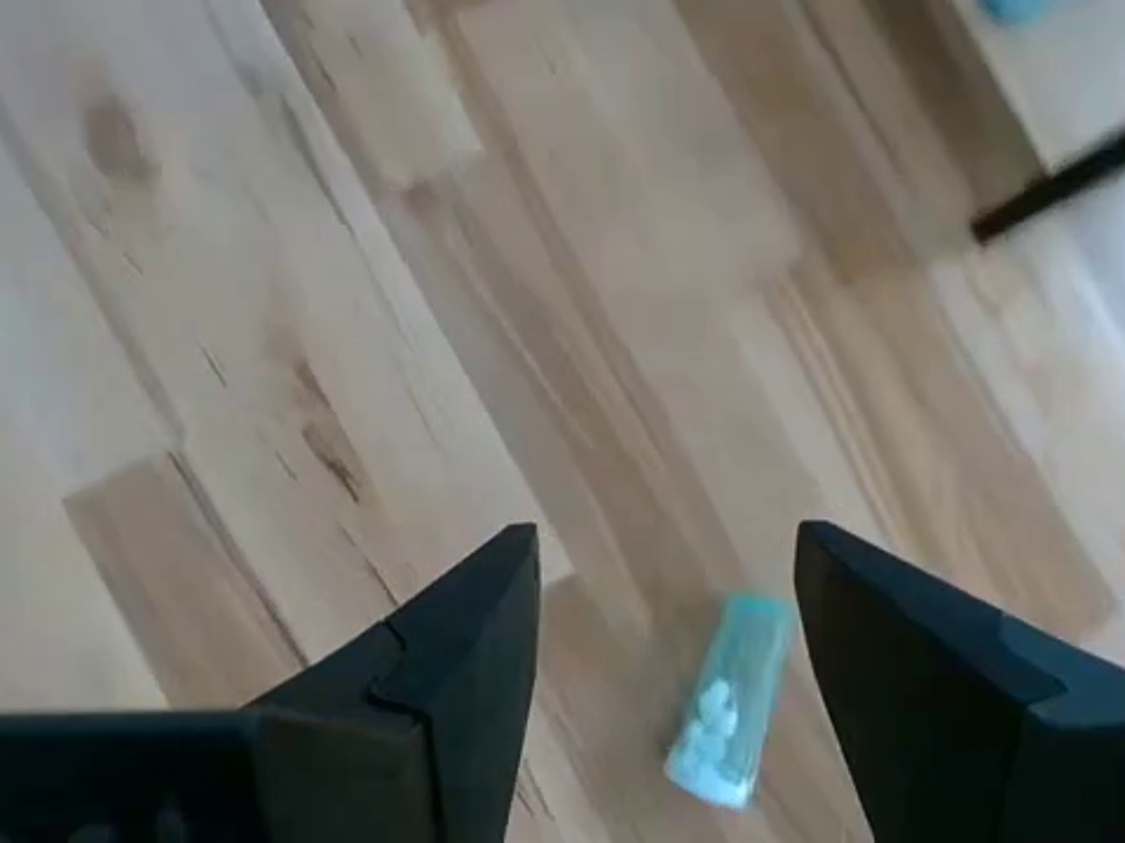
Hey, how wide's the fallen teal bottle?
roughly 0.027 m
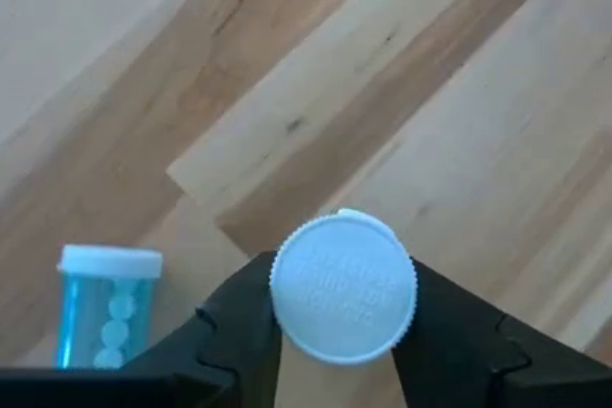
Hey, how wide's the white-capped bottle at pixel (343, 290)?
roughly 0.025 m
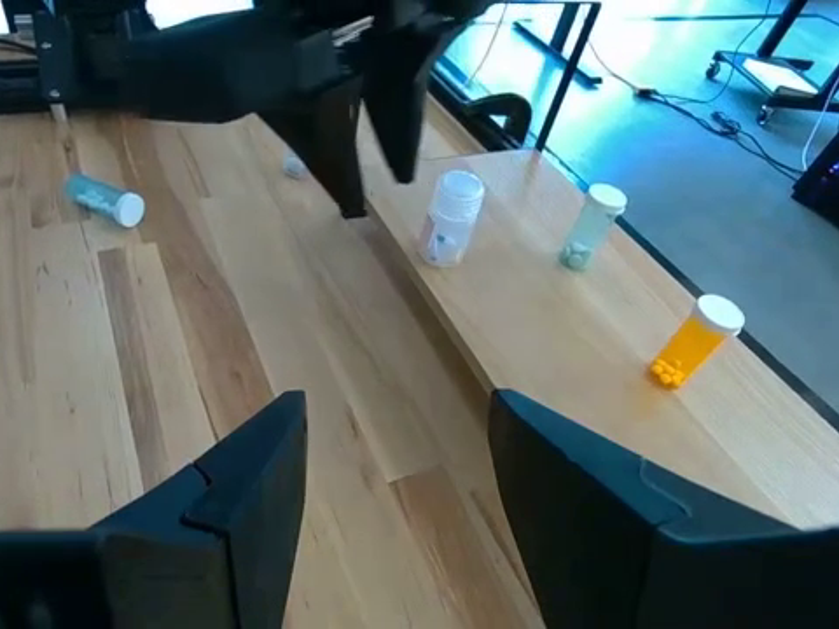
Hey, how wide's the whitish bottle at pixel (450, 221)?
roughly 0.036 m
